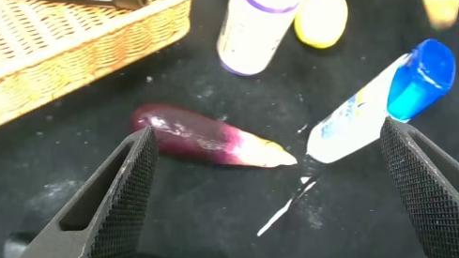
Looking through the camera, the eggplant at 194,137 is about 0.281 meters away.
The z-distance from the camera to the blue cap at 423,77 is 0.208 meters.
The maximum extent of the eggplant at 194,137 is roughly 0.155 meters.
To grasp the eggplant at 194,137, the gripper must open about 0.040 meters.
